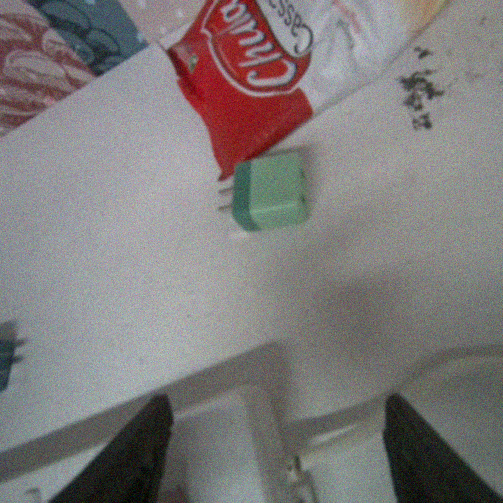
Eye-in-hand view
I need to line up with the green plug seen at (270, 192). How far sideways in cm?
Left by 0.2 centimetres

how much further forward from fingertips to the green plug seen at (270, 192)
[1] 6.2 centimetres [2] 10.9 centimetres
[2]

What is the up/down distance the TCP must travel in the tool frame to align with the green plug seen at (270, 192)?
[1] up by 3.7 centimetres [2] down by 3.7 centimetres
[1]

